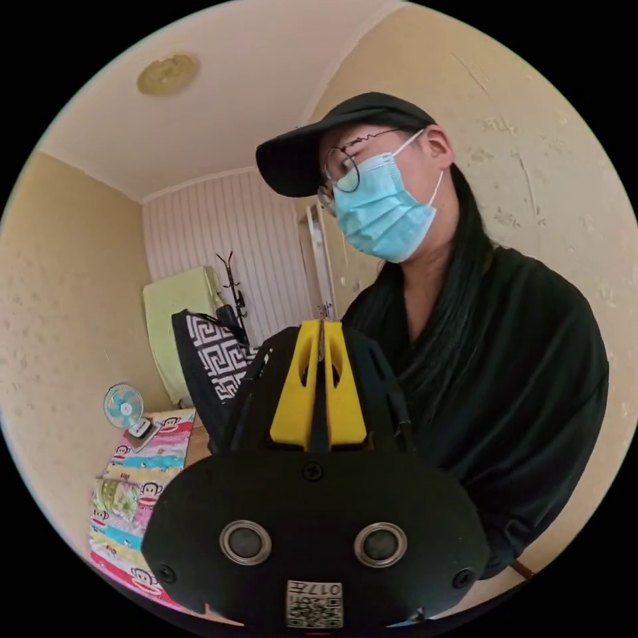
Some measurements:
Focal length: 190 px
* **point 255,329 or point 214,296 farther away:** Point 255,329
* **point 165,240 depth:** 185 cm
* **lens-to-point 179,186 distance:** 171 cm
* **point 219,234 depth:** 209 cm
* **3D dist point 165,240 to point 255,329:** 183 cm
